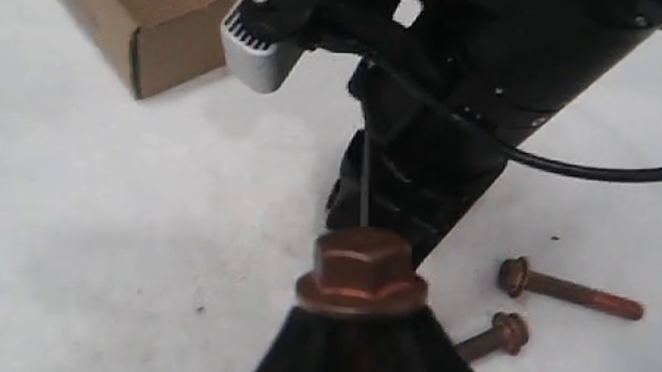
The copper-coloured hex-headed bolt at column 361, row 275 has a width of 0.7 in.
The z-distance from the camera to the copper-coloured hex-headed bolt at column 361, row 275 is 4.2 in.
